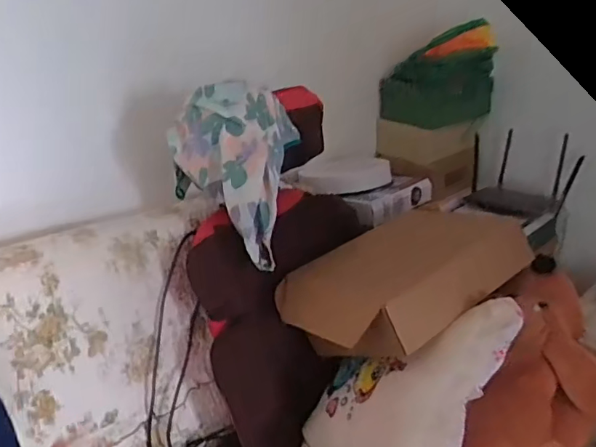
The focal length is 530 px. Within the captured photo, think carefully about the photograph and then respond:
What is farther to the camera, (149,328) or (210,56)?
(210,56)

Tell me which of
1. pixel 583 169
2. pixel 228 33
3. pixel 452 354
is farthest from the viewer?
pixel 228 33

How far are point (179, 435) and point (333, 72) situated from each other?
130.1cm

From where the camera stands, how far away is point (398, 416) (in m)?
0.814

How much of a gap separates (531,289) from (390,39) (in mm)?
947

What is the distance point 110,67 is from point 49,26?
0.399 feet

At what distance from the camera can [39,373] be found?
0.817 m

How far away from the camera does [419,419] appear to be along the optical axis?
804 mm

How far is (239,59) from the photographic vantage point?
65.96 inches

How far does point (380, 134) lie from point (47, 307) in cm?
117.8

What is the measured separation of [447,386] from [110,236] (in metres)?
0.611

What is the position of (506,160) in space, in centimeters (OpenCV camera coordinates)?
(69.0, -20.9, 176.0)

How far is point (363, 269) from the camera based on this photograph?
3.537 feet

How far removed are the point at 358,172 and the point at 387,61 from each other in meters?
0.412

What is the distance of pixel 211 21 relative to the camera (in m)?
1.678

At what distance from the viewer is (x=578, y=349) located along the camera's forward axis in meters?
0.929

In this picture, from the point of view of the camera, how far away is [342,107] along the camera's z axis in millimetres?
1827

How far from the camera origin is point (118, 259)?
0.913 metres

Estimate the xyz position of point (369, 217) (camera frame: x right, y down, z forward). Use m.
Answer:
(0.163, -0.013, 1.212)

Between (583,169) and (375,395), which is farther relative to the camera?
(583,169)

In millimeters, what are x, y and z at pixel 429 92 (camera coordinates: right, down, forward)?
(387, -386, 1570)

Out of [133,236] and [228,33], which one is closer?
[133,236]

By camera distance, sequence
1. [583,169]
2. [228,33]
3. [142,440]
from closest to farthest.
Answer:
[142,440], [583,169], [228,33]
